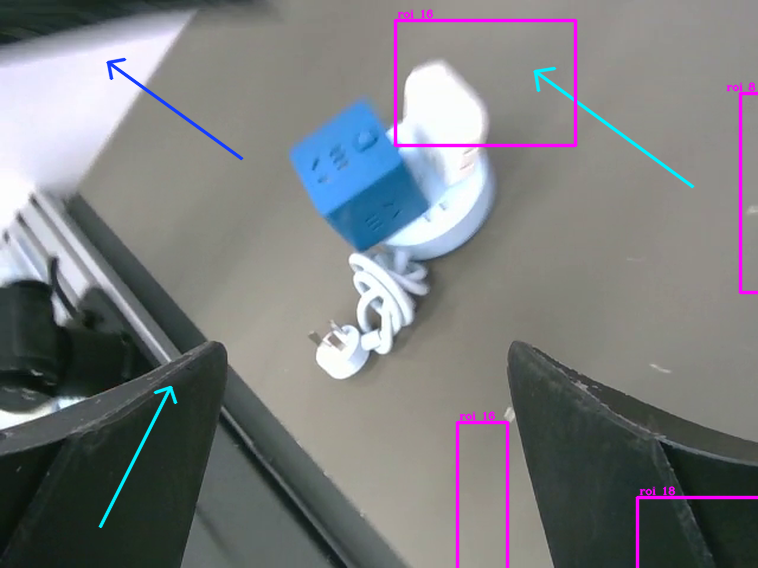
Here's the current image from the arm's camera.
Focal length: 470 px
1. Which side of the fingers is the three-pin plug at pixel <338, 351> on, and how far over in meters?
left: 0.024
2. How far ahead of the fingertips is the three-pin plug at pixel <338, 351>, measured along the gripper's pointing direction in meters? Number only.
0.095
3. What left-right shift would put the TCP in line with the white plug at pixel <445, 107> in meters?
right: 0.044
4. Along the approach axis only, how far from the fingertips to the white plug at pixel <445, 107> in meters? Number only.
0.180
